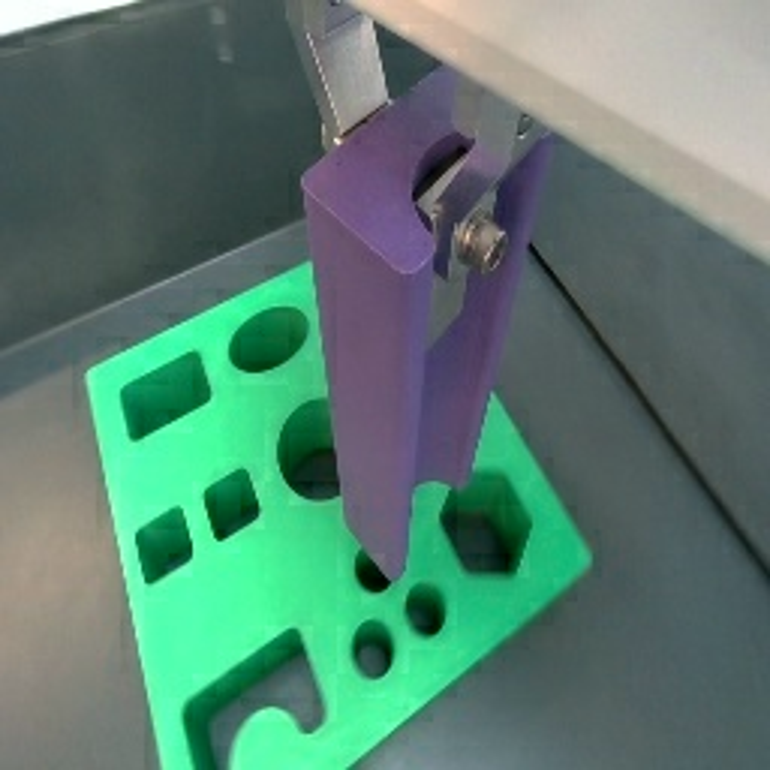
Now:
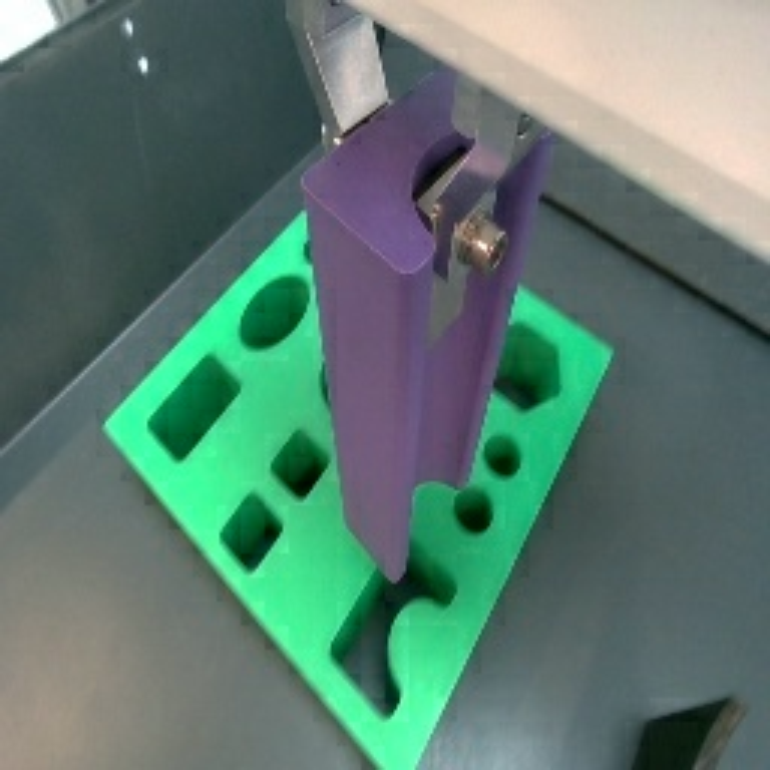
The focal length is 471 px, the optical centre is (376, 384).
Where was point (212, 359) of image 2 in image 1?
[197, 357]
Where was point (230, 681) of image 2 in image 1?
[118, 666]
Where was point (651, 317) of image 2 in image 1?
[673, 529]
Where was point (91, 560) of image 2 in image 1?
[51, 484]
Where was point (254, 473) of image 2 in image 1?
[188, 490]
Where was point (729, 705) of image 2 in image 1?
out of view
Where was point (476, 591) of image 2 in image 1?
[344, 735]
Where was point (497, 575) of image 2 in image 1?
[371, 733]
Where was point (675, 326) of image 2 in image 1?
[698, 554]
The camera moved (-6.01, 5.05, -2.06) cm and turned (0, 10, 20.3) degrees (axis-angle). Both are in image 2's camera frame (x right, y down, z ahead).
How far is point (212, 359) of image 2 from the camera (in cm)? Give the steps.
Same point in image 1: (197, 357)
Lens distortion: small
With the camera's turn undone = (197, 357) rotated by (0, -10, -20.3) degrees = (99, 439)
Disparity in x = 99 - 212 = -113 px
Pixels from centre = 99 - 376 = -277 px
Depth = (focal length * move right - pixels from centre * move ahead) / disparity = (471 * (-6.01) - (-277) * (-2.06)) / (-113) = (-2830.71 - 570.62) / (-113) = -3401.33 / (-113) = 30.1 cm
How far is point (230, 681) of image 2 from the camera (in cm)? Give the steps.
Same point in image 1: (118, 666)
Lens distortion: small, but non-square pixels can throw off triangulation
Estimated depth ~ 26.9 cm
